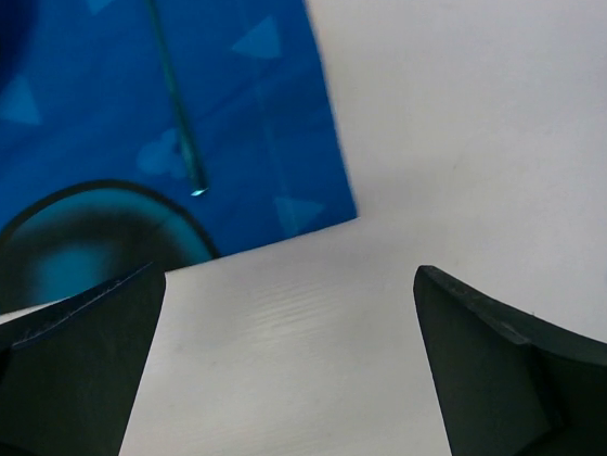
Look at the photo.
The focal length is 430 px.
(1) What is the distance between the camera and the spot at x=185, y=68?
Solution: Roughly 26.7 cm from the viewpoint.
(2) quick q: the spot at x=581, y=207 under 20 cm from the cam? (Y/N)
Solution: N
(3) Depth order question: does the spot at x=69, y=326 come after the spot at x=508, y=114 going away from the camera? (Y/N)
Solution: N
